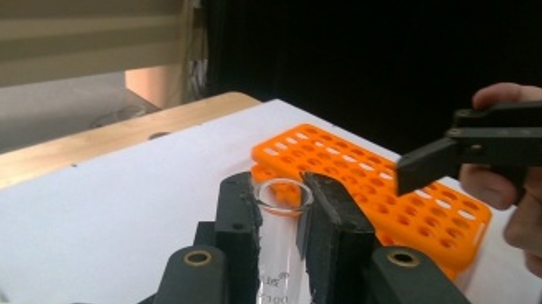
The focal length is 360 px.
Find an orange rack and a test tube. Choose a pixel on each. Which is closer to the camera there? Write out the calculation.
Orange rack: at (435, 220), depth ≈ 34.8 cm
Test tube: at (283, 195), depth ≈ 9.9 cm
Compare the depths: 9.9 < 34.8
Answer: test tube
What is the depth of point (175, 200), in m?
0.40
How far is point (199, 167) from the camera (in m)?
0.45
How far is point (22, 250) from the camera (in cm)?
31.0
